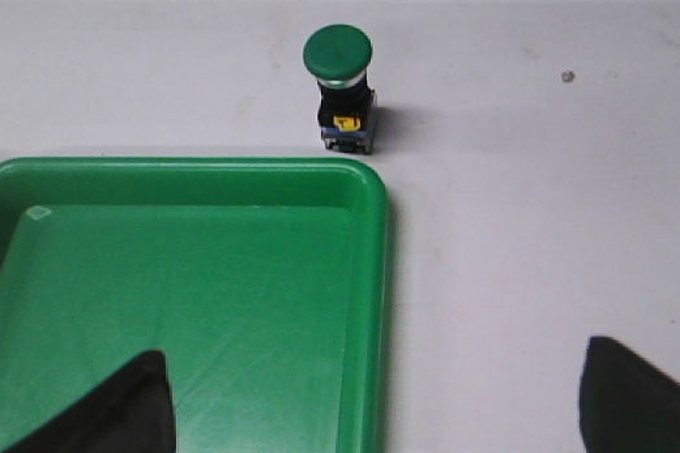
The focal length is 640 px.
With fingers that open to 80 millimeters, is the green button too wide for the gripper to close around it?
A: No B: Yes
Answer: A
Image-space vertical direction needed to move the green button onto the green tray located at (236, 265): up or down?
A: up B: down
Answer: B
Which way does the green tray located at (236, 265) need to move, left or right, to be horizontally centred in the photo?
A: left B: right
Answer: B
